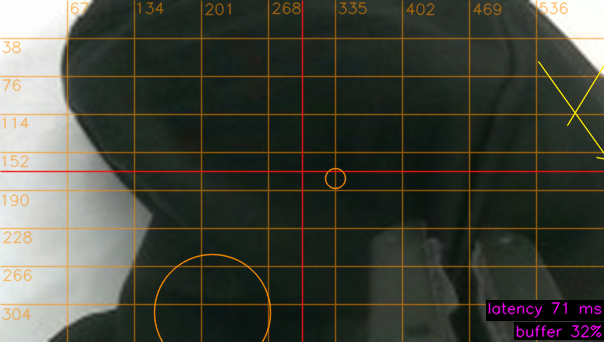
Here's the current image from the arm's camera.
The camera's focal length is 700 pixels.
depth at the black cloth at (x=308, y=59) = 14.7 cm.
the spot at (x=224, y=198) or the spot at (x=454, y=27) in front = The spot at (x=224, y=198).
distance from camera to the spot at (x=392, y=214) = 14.8 cm.
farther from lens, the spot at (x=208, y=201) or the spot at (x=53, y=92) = The spot at (x=53, y=92).
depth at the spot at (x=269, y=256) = 14.1 cm.
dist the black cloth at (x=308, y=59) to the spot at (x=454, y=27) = 4.1 cm.
